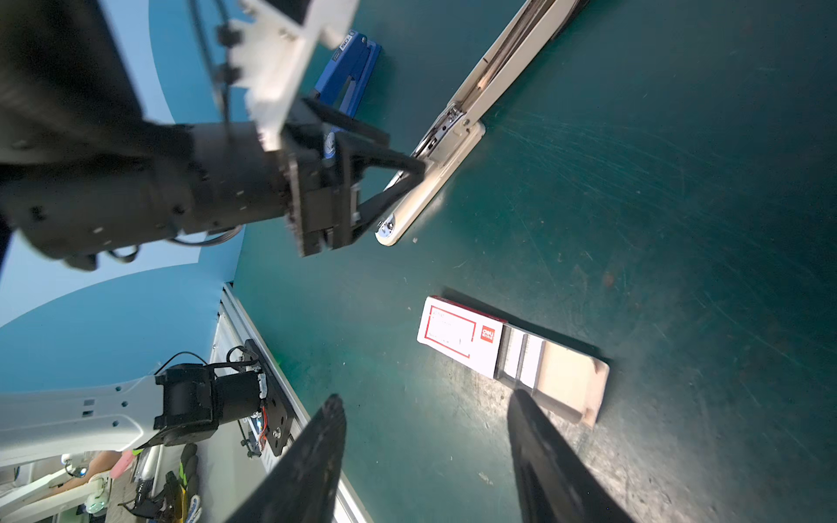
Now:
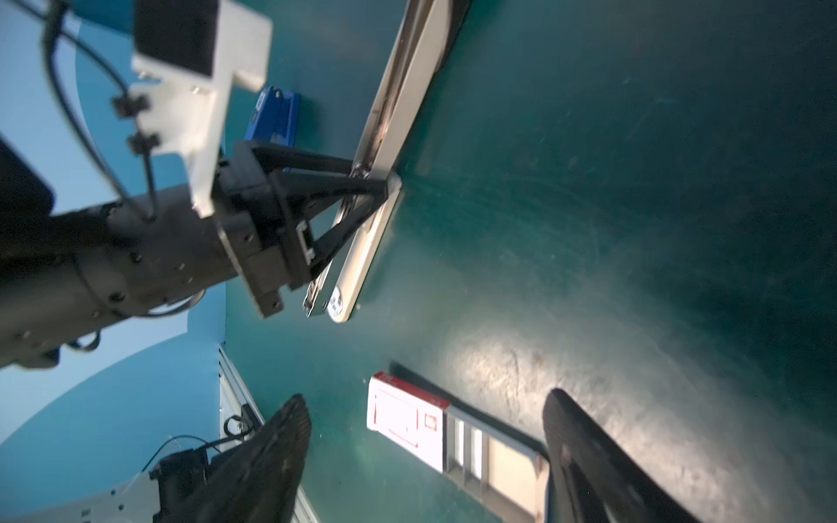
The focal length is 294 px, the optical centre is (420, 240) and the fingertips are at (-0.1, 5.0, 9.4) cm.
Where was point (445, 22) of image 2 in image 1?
[570, 6]
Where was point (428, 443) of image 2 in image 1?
[481, 353]
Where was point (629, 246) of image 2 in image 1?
[714, 183]
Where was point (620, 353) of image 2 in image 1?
[692, 271]
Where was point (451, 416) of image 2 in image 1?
[510, 329]
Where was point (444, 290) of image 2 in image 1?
[517, 221]
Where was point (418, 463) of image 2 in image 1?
[466, 372]
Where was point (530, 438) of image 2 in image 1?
[588, 346]
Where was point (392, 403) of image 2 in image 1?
[447, 318]
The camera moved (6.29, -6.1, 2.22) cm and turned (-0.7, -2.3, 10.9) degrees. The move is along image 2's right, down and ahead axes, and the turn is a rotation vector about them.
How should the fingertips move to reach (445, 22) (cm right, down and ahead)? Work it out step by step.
Match in image 1: (570, 6)
Lens distortion: small
With the camera's turn undone = (570, 6) rotated by (0.7, 2.3, -10.9) degrees = (538, -30)
Disparity in x = 538 - 445 = 93 px
Pixels from centre = 538 - 420 = 118 px
Depth = (focal length × move right - pixels from centre × move ahead) / disparity = (294 × 6.29 - 118 × 2.22) / 93 = (1849.26 - 261.96) / 93 = 1587.3 / 93 = 17.1 cm
Right of the camera ≈ 1.4 cm
Down from the camera ≈ -11.9 cm
From the fingertips = (right, down, depth) - fingertips = (1.4, -11.9, 17.1) - (-0.1, 5.0, 9.4) = (1.5, -16.9, 7.7) cm
Would the fingertips close on that exact spot? no
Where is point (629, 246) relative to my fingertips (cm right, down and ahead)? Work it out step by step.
Match in image 1: (714, 183)
Lens distortion: small
With the camera's turn undone = (714, 183) rotated by (0.7, 2.3, -10.9) degrees = (722, 119)
Disparity in y = 119 - 246 = -127 px
Pixels from centre = 119 - 240 = -121 px
Depth = (focal length × move down - pixels from centre × move ahead) / disparity = (294 × (-6.1) - (-121) × 2.22) / (-127) = (-1793.4 - (-268.62)) / (-127) = -1524.78 / (-127) = 12.0 cm
Right of the camera = (x - centre x) × depth / focal length = (629 - 420) × 12.0 / 294 = 8.5 cm
Down from the camera = (y - centre y) × depth / focal length = (246 - 240) × 12.0 / 294 = 0.2 cm
From the fingertips = (right, down, depth) - fingertips = (8.5, 0.2, 12.0) - (-0.1, 5.0, 9.4) = (8.6, -4.8, 2.6) cm
Would the fingertips close on that exact spot? no
